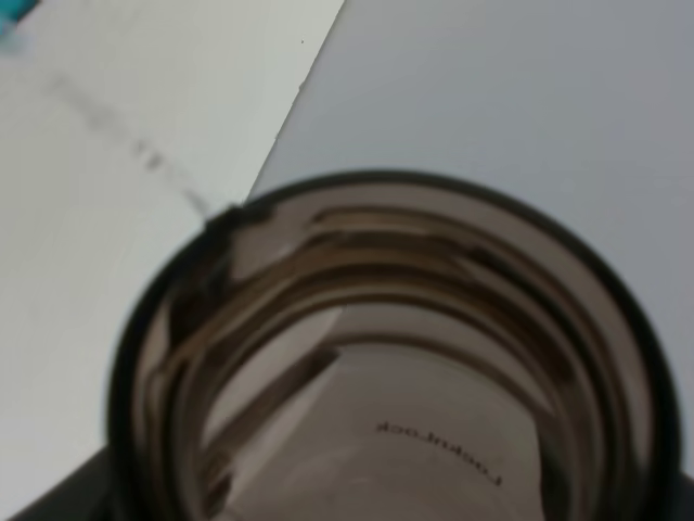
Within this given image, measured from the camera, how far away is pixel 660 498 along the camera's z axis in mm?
86
